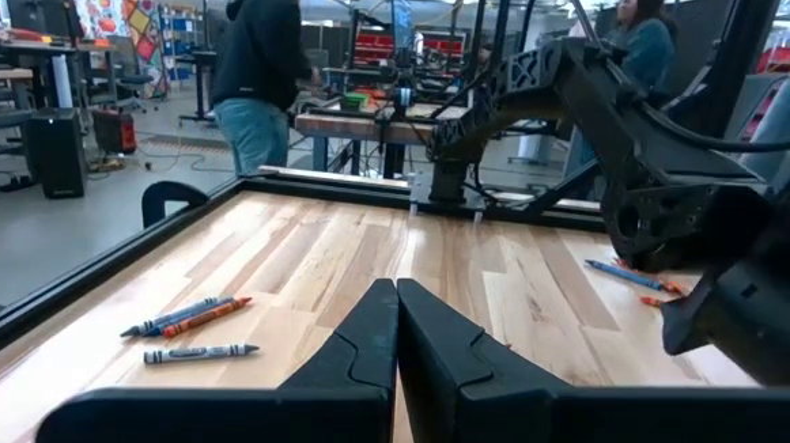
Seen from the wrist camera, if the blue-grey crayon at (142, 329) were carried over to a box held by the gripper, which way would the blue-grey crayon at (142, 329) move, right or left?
Right
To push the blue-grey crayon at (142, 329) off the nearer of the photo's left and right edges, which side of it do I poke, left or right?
Right
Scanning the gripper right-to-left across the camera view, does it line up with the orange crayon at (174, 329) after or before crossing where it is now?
After
